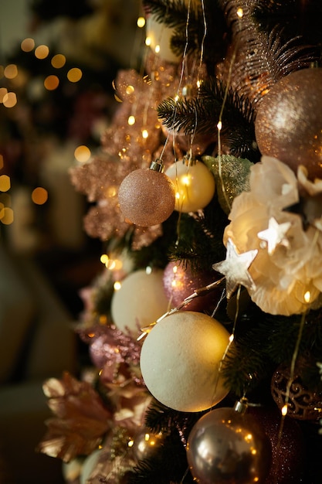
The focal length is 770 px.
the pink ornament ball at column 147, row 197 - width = 5.3cm
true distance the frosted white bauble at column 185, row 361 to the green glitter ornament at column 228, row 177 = 18.4cm
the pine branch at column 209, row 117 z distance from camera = 72.7cm
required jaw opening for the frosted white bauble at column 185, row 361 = 8.8cm
